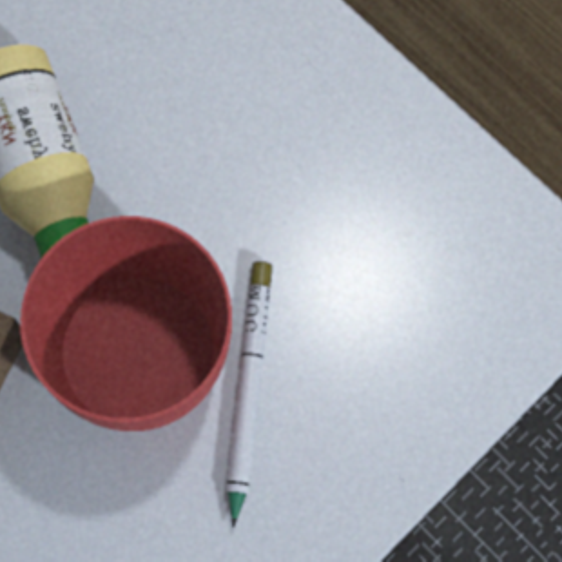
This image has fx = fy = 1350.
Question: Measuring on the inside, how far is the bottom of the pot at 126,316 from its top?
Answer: 8 cm.

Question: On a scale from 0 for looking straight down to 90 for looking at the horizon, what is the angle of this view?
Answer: 15°.

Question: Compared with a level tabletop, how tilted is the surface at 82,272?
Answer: 82°.

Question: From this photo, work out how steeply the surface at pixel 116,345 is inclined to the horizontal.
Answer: 0°.

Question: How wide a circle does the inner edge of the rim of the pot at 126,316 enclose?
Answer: 10 cm.

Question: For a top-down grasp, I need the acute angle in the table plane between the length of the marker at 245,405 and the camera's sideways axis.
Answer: 84°.

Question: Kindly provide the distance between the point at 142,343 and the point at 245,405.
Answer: 7 cm.

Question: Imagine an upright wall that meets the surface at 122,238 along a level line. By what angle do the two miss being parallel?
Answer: 4°.

